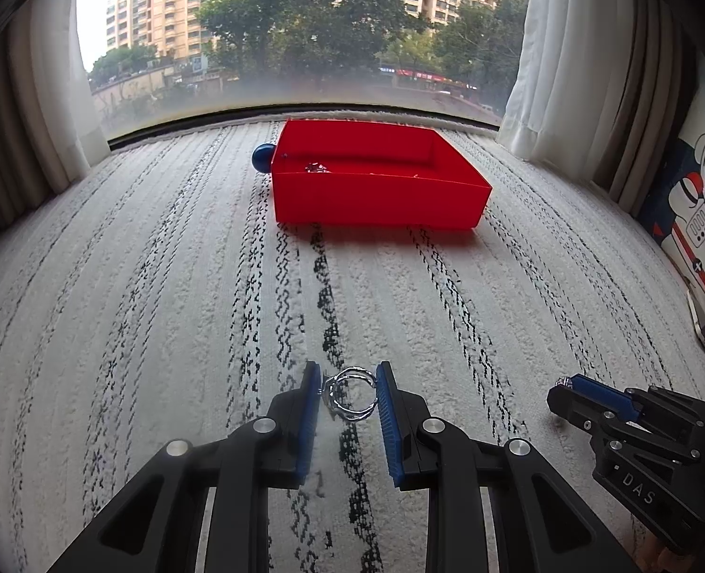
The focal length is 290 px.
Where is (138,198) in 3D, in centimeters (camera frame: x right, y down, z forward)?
(-27.6, -11.7, 28.8)

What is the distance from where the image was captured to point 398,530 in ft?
0.339

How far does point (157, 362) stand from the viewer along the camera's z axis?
0.153 meters

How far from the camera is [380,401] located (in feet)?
0.331

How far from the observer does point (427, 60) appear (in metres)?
0.483

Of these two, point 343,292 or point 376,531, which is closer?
point 376,531

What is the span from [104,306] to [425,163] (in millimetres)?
421

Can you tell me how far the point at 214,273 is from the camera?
0.687ft

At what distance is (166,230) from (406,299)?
9.39 inches

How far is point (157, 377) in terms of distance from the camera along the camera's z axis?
0.145 m

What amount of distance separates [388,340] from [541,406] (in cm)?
11.8

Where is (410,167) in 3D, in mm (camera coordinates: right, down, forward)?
(81, -165, 373)

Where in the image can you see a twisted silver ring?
(350, 394)

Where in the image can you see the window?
(297, 46)

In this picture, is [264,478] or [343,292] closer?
[264,478]

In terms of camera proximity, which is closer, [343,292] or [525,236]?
[343,292]

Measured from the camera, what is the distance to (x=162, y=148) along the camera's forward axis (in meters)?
0.418

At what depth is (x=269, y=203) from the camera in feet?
0.930

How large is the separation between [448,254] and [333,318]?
0.125 meters
